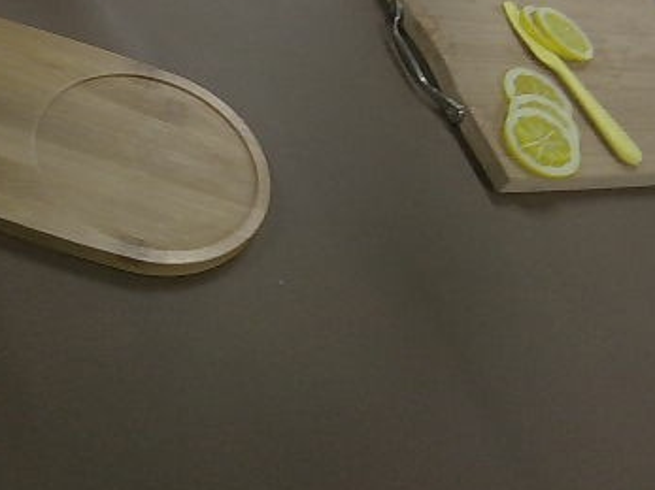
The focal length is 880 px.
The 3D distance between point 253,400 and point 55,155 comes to 16 cm.
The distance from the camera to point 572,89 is 58 cm.
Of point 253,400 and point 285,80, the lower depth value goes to point 253,400.
